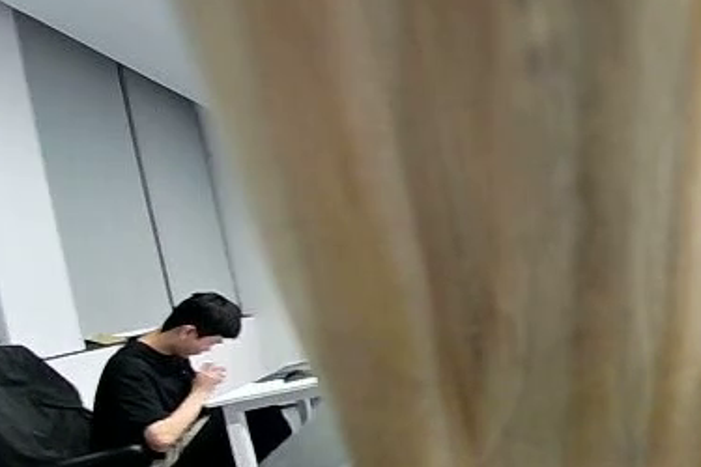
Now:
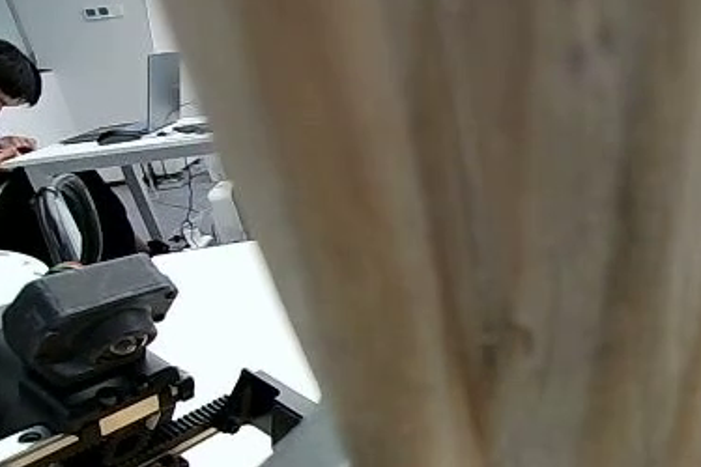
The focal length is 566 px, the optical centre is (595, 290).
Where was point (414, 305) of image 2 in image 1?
moved
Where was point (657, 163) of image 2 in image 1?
moved
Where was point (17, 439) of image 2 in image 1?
out of view
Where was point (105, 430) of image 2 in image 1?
out of view
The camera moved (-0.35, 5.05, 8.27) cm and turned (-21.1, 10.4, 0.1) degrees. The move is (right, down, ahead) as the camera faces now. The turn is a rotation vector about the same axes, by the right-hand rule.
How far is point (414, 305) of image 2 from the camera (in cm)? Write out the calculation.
Match in image 1: it moved, so can't triangulate
Depth by eye ≈ 4.6 cm
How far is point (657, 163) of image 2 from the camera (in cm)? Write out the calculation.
Match in image 1: it moved, so can't triangulate
Depth by eye ≈ 4.0 cm
